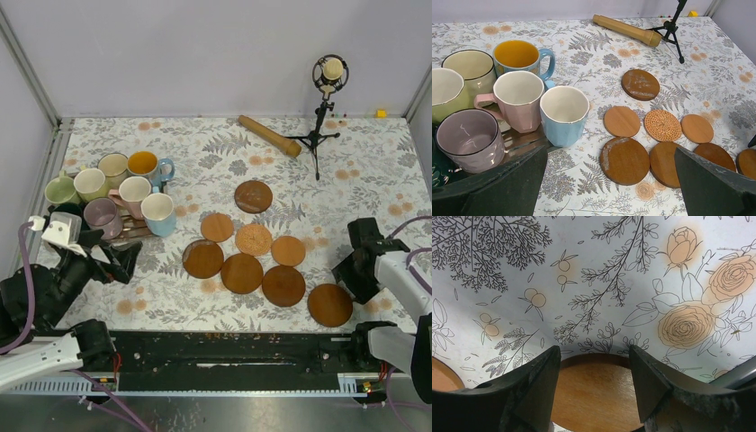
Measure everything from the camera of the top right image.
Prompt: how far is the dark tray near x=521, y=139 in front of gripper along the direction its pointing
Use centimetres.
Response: The dark tray near x=521, y=139: 18.2 cm.

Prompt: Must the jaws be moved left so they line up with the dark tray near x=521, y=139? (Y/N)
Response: Y

